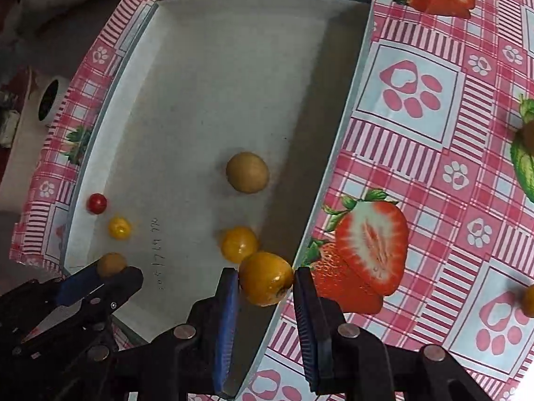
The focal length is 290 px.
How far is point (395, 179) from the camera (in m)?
0.172
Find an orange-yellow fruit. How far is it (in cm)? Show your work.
Position in the image: (265, 274)
Endpoints: (251, 303), (275, 255)
Size in pixels = √((275 − 251)² + (303 − 255)²) = 54 px
Actual size ≈ 2.3 cm
Distance = focal length × actual size / size in pixels = 290 × 2.3 / 54 = 12.4 cm
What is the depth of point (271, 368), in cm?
18.6
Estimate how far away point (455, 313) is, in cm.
14.7
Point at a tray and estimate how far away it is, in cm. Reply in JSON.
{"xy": [220, 73], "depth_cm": 22.2}
